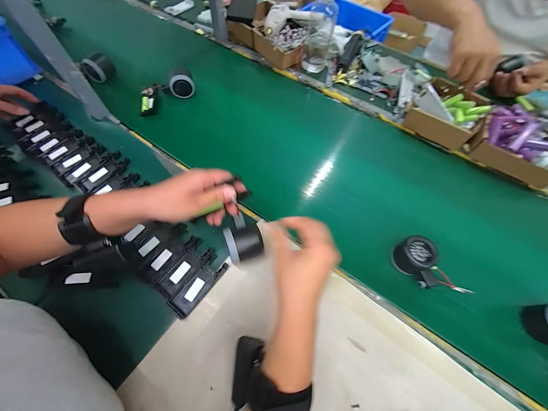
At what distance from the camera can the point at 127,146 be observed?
1.705ft

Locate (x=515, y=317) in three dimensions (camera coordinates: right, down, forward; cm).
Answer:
(41.4, 19.3, 40.1)

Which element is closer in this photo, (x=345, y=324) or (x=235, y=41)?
(x=345, y=324)

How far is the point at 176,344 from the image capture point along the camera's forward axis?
1.122 feet

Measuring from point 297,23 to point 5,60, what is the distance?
767 millimetres

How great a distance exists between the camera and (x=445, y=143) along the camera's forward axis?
554mm

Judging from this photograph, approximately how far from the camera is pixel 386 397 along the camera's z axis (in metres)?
0.324

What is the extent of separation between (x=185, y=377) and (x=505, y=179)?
2.463 feet

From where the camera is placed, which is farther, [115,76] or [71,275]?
[115,76]

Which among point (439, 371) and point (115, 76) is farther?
point (115, 76)

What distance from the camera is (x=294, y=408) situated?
0.228m

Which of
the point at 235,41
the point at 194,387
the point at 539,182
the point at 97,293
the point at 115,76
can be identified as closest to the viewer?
the point at 194,387

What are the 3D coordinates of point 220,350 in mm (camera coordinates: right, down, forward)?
(-78, 212, 341)

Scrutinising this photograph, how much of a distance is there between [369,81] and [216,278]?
2.153 ft

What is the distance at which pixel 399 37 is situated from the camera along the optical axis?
1.944 meters

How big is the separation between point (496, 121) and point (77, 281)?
0.868m

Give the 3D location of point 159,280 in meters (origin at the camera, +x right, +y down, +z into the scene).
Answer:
(-0.186, 0.122, 0.381)

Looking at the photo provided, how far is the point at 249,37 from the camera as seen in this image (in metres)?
0.725

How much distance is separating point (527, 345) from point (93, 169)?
84.8 cm

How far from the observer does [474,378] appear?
34.0 centimetres

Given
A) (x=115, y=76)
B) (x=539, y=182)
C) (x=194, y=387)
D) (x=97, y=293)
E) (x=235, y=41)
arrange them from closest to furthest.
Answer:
(x=194, y=387) < (x=97, y=293) < (x=539, y=182) < (x=115, y=76) < (x=235, y=41)

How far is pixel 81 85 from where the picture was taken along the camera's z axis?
493 millimetres

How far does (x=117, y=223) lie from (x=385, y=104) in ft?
2.170
